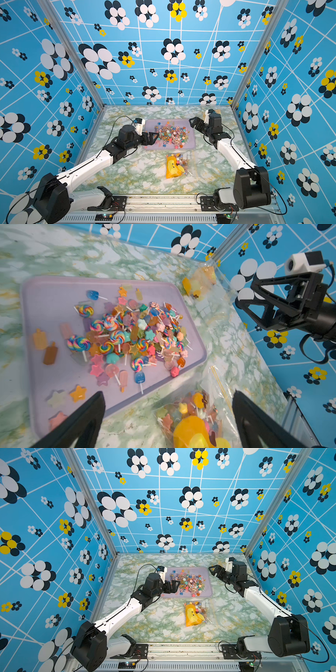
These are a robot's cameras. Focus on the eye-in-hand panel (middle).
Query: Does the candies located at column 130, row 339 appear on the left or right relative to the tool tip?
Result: With respect to the fingers, the candies located at column 130, row 339 is located on the left.
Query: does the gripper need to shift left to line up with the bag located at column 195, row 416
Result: No.
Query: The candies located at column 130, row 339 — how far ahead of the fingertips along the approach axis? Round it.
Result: The approach-axis offset between the TCP and the candies located at column 130, row 339 is 17 centimeters.
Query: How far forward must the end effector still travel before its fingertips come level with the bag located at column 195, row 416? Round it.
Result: The along-axis distance from the fingertips to the bag located at column 195, row 416 works out to 9 centimeters.
